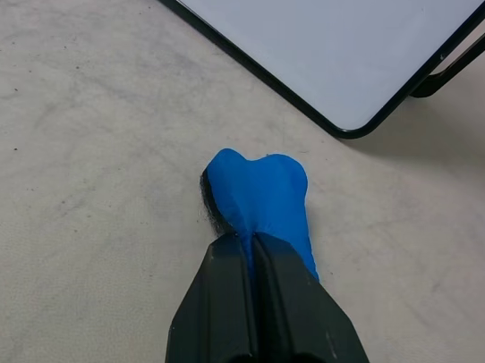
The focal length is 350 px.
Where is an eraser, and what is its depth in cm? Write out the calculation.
Pixel: (260, 194)
Opposite edges: (212, 221), (305, 210)
Span in pixels = sqrt((305 - 212)^2 + (221 - 210)^2) = 94 px
Real span ≈ 3.4 cm
Distance = focal length * real span / span in pixels = 350 * 3.4 / 94 = 12.7 cm
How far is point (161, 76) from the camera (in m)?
0.167
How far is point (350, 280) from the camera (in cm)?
13.7
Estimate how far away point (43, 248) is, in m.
0.105
